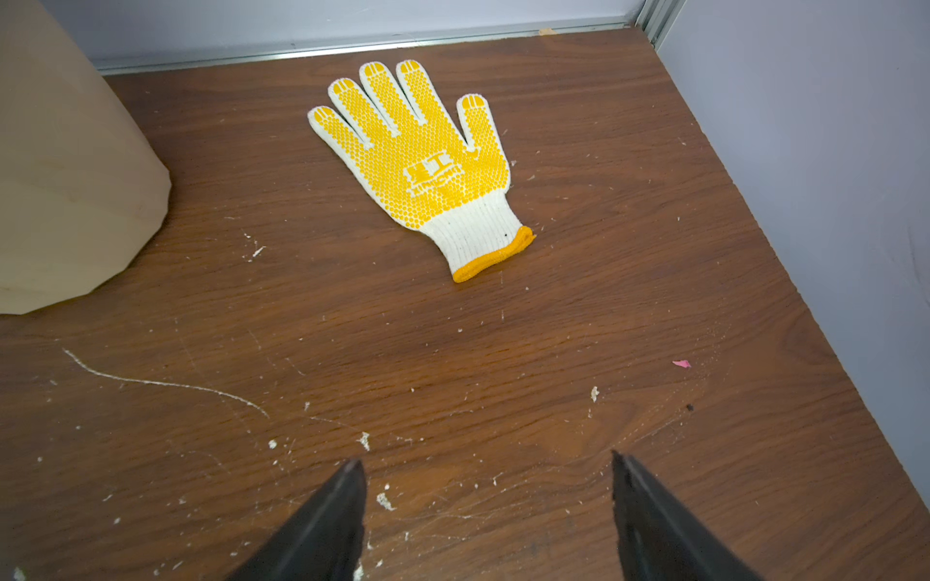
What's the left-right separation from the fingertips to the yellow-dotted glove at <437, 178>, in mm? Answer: Left: 38 millimeters
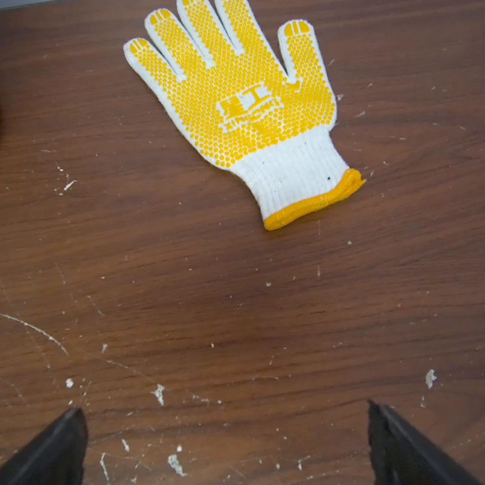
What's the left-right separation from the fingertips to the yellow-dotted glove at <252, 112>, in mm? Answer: Right: 25 millimeters
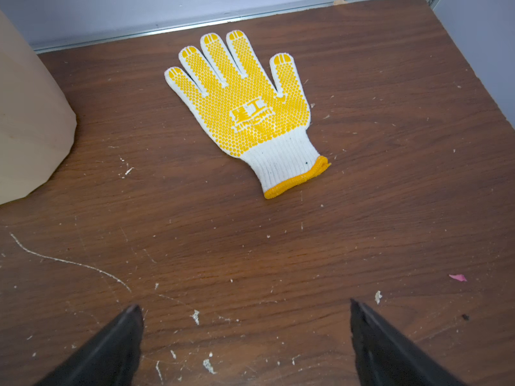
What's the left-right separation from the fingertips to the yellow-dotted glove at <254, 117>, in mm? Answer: Right: 15 millimeters
